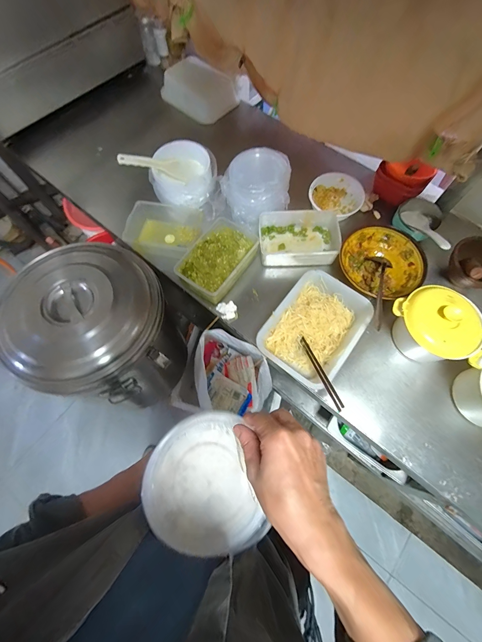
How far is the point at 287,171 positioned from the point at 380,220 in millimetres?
358

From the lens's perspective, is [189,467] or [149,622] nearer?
[149,622]

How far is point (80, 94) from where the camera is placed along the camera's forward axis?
109.7cm

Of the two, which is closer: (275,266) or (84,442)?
(275,266)

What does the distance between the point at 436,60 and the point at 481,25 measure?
0.279 ft

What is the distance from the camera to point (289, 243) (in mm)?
876

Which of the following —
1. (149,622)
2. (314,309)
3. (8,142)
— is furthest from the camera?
(8,142)

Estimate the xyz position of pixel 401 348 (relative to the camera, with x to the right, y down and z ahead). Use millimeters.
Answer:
(421, 71, 736)

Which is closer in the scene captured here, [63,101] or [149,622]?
[149,622]

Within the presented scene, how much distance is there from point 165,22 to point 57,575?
1.556 m

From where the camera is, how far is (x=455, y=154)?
28.02 inches

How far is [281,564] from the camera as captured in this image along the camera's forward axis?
447 mm

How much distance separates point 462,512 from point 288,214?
87.2 centimetres

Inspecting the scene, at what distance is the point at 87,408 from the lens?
1421 millimetres

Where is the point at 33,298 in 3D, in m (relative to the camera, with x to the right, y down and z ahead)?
(-0.535, -0.057, 0.724)

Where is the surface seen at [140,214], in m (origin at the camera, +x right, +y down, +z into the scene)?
(-0.301, -0.322, 0.844)

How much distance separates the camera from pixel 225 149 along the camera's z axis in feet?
3.835

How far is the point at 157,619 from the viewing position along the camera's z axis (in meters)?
0.226

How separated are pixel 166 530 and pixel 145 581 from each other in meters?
0.086

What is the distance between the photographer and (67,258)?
0.768m

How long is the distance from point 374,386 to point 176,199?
0.788m

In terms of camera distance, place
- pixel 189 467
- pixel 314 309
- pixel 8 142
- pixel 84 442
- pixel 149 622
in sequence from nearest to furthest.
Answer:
pixel 149 622 < pixel 189 467 < pixel 314 309 < pixel 8 142 < pixel 84 442

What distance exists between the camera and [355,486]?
1.295 m
